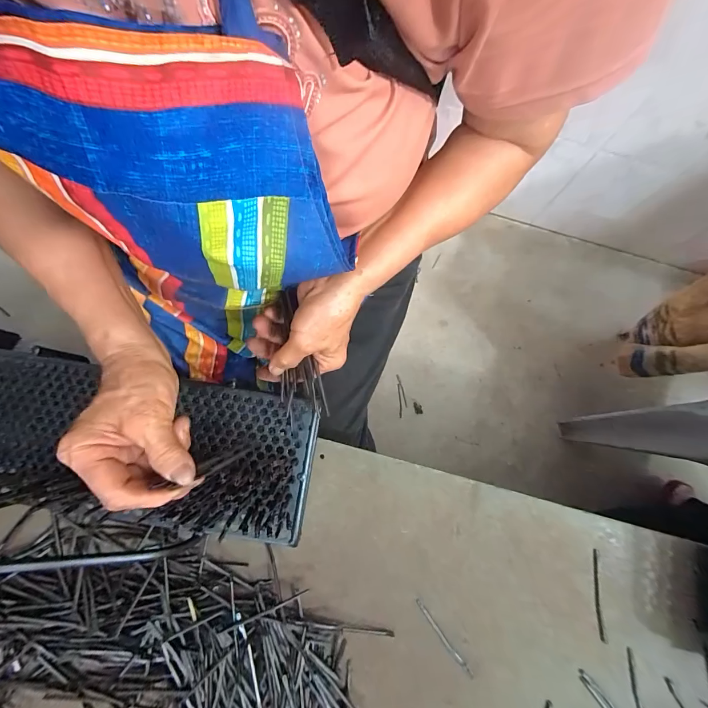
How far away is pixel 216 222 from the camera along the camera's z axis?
19.2cm

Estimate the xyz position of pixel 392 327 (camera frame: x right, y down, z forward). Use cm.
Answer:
(5.5, -3.7, 47.3)

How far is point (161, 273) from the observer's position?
1.075 ft

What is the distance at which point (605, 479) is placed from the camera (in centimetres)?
94.9

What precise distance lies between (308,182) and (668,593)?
58.8cm

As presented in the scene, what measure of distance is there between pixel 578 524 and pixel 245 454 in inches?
15.90

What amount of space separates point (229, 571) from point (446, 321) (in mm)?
888

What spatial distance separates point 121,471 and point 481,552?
39.2 centimetres

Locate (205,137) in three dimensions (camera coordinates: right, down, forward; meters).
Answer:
(-0.069, -0.101, 0.156)

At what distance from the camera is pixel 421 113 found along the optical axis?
0.785 ft

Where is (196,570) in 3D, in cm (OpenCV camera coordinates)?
(-18.2, 25.1, 38.5)

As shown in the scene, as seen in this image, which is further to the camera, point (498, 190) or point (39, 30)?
point (498, 190)

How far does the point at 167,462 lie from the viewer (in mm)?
239

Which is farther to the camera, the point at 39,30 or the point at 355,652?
the point at 355,652

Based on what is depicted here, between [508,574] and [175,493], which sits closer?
[175,493]

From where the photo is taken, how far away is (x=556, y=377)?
1.010 meters

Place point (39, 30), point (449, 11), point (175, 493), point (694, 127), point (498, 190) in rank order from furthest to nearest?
point (694, 127) > point (498, 190) > point (175, 493) > point (449, 11) > point (39, 30)

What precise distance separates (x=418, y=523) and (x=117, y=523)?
36.1cm

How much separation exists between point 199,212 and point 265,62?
0.253 ft

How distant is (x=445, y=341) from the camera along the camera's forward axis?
1058 millimetres

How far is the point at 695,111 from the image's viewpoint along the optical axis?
71.1 centimetres

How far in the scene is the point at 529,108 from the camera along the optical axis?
22.5cm

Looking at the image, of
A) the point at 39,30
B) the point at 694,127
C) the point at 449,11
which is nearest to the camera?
the point at 39,30
